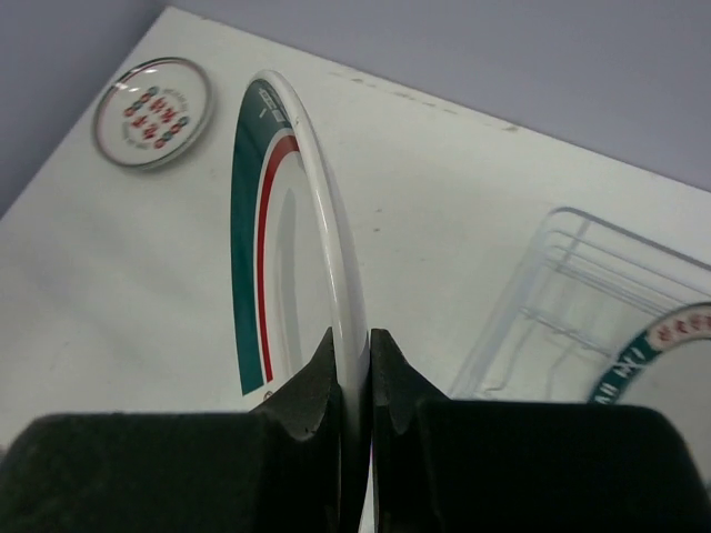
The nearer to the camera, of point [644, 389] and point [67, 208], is point [644, 389].
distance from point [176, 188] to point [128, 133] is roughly 14 centimetres
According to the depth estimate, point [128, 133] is 68 centimetres from the camera.
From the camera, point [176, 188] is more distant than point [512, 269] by 14 centimetres.
